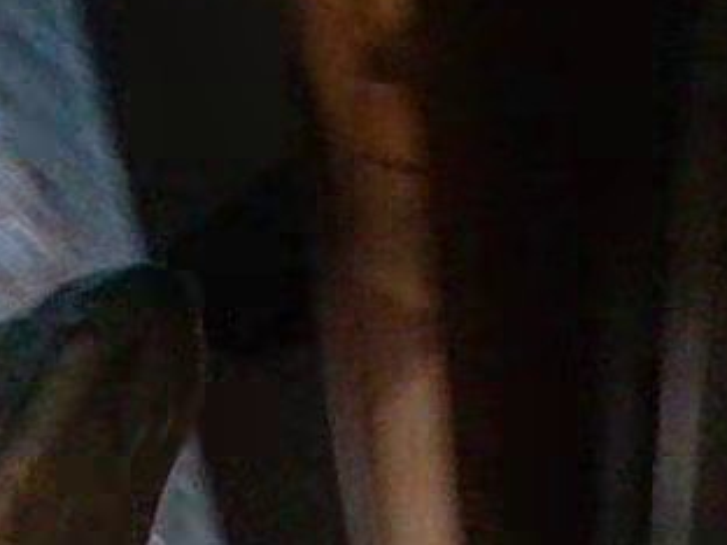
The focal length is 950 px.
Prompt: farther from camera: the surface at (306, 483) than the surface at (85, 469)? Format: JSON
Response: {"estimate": true}

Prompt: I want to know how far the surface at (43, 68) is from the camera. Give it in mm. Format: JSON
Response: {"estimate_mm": 100}

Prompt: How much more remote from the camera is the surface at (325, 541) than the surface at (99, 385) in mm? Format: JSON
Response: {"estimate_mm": 40}

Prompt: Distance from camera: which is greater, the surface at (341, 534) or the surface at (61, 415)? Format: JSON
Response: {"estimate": "surface at (341, 534)"}

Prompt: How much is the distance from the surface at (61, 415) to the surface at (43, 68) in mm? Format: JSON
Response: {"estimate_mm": 47}

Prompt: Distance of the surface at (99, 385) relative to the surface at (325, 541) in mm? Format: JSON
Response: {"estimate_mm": 49}

